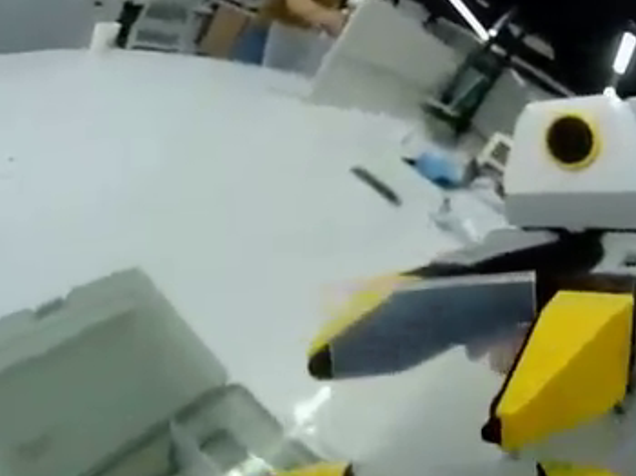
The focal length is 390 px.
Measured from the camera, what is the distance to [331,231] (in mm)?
524

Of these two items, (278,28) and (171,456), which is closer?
(171,456)

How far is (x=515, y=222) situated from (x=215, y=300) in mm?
256

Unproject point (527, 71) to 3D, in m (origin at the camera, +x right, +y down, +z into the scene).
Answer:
(2.633, -2.410, 4.392)

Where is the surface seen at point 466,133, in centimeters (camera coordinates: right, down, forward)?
(84.9, -65.4, 215.8)

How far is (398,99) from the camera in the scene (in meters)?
1.489

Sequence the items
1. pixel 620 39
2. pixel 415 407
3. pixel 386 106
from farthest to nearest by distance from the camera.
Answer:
1. pixel 620 39
2. pixel 386 106
3. pixel 415 407

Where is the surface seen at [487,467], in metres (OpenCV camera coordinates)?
(0.142, 0.205, 0.275)

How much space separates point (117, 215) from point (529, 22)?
5.487 metres

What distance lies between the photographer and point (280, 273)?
405mm

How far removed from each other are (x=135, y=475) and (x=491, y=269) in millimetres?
213

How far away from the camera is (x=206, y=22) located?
141.28 inches

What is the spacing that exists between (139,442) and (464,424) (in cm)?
28.7

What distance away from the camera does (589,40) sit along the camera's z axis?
3.454 meters

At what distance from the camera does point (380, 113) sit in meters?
1.461

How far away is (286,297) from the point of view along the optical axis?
1.233 ft

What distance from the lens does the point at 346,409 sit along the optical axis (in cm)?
28.8

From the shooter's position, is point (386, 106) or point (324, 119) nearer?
point (324, 119)

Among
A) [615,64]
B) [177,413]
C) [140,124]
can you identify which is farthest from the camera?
[615,64]

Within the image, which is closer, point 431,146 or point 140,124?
point 140,124

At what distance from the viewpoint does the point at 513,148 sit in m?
0.169

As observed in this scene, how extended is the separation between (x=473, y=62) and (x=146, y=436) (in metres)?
2.343

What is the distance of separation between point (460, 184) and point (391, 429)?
909 millimetres
